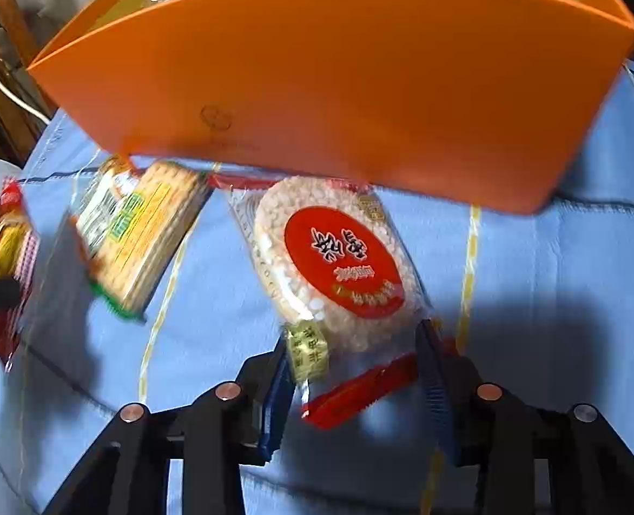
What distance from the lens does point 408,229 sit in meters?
0.15

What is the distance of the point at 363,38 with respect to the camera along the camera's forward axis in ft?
0.27

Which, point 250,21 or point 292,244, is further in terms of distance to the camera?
point 292,244

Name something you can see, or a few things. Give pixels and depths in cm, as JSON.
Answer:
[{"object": "orange box", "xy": [357, 82], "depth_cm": 9.9}, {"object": "biscuit pack", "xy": [141, 233], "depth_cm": 17.0}, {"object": "round rice cracker pack", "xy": [336, 266], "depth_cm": 12.9}]

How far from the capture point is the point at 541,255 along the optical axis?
0.433ft

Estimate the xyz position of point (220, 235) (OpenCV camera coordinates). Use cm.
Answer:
(-5.3, -1.1, 17.7)

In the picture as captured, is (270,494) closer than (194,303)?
Yes

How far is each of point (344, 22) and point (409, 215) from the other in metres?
0.10

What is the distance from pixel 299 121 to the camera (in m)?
0.13

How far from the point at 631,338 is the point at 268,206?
186 millimetres

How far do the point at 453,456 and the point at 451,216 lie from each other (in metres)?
0.11

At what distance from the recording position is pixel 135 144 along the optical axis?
197 millimetres

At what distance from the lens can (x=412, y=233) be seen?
0.15 metres

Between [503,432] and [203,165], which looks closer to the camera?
[503,432]

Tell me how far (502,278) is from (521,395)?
5.4 centimetres

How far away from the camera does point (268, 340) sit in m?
0.15

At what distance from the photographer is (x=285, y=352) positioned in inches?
4.03

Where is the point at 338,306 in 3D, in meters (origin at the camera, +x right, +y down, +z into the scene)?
(0.008, 0.018, 0.120)
